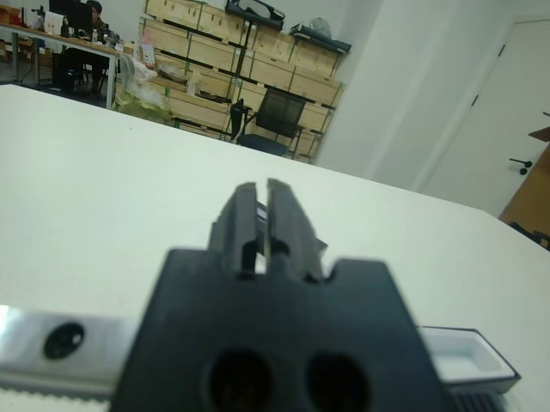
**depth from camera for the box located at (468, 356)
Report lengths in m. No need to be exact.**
0.2 meters.

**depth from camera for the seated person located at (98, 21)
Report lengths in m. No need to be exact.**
3.4 meters.

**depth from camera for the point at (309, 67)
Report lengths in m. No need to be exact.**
2.9 meters.

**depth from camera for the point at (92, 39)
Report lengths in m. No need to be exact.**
3.3 meters.

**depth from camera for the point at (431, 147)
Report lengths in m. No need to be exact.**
2.7 meters.

